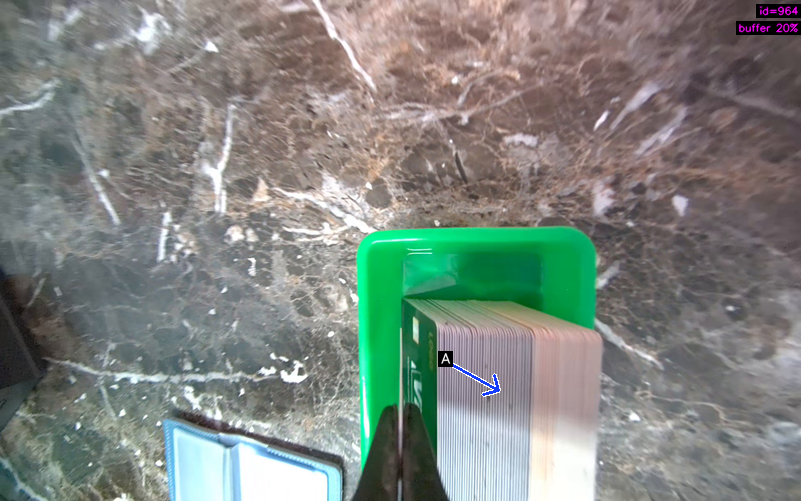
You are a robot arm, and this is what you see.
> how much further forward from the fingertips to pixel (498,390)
1.3 centimetres
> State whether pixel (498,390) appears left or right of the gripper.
Right
